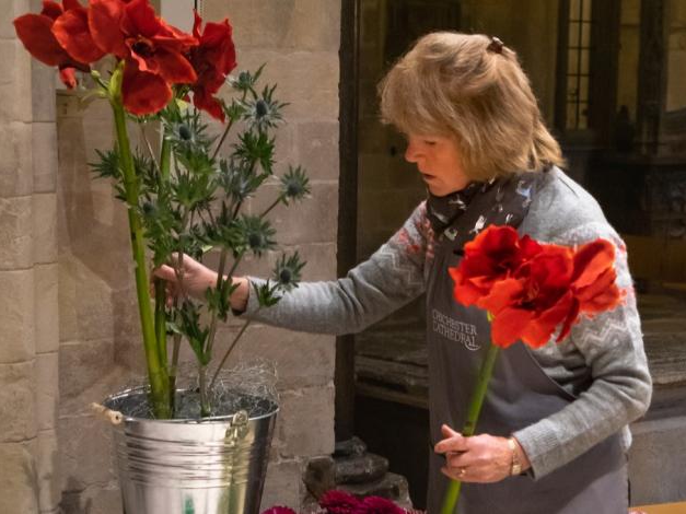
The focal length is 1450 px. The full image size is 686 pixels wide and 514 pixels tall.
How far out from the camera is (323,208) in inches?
145

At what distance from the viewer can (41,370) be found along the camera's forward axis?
3176mm

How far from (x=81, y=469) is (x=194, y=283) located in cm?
114

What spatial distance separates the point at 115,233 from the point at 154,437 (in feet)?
4.27

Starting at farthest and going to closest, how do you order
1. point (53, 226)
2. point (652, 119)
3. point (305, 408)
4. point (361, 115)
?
point (652, 119) → point (361, 115) → point (305, 408) → point (53, 226)

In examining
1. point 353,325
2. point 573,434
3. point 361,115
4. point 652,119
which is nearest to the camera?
point 573,434

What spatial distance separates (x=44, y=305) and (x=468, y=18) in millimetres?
2888

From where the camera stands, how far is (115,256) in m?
3.36

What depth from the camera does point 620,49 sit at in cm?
687

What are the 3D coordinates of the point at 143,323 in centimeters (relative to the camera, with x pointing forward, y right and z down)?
(219, -30, 10)

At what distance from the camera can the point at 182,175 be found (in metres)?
2.15

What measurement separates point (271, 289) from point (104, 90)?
0.43 m

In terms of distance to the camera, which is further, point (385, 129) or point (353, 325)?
point (385, 129)

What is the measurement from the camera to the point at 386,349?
204 inches

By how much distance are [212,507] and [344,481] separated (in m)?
2.04

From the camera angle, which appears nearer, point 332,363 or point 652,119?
point 332,363

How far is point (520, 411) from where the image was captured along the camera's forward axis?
227cm

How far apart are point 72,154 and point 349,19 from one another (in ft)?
3.85

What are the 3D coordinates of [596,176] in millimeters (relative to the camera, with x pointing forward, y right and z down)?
(6848, 1198, -379)

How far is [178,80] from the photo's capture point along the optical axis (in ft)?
6.65

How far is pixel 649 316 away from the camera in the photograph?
20.9 feet

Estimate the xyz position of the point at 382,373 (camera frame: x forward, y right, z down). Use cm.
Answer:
(484, 13, 39)
